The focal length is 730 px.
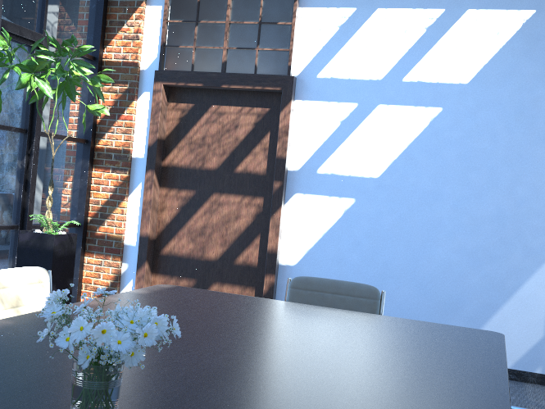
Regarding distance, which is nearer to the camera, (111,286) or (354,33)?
(354,33)

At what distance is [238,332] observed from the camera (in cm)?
290

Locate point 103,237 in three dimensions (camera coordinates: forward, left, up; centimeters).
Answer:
(716, 167, -32)

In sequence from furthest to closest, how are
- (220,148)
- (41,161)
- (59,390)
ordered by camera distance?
1. (220,148)
2. (41,161)
3. (59,390)

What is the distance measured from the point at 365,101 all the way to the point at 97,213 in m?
2.86

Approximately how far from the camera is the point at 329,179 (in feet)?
21.5

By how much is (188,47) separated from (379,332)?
4435 mm

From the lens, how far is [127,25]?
7.10 metres

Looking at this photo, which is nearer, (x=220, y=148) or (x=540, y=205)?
(x=540, y=205)

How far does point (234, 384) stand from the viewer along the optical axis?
6.97ft

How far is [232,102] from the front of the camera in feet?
22.6

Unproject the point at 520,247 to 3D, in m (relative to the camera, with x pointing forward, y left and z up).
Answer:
(6.09, -2.06, -0.36)

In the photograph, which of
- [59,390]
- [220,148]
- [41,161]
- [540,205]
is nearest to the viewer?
[59,390]

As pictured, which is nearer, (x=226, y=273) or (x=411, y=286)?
(x=411, y=286)

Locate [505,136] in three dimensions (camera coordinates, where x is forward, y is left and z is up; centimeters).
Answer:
(613, -195, 57)

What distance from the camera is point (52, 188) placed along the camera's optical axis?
5762 mm

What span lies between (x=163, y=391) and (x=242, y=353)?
0.58 metres

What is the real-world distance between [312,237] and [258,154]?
94 cm

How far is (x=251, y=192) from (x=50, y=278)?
3493 millimetres

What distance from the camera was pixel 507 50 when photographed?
6.13 metres

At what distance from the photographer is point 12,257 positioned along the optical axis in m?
6.25

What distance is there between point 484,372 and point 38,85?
13.2ft

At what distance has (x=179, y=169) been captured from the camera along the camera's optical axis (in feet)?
23.1
